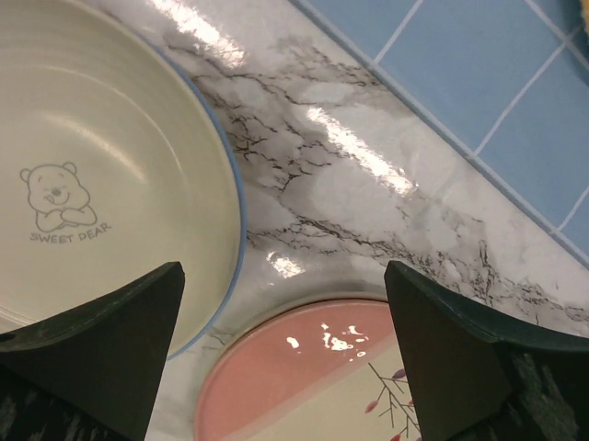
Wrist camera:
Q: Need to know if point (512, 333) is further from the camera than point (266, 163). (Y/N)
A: N
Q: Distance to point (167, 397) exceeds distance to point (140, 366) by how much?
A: 15.7 cm
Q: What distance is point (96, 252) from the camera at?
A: 20.9 cm
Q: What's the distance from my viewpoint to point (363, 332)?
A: 23.8 cm
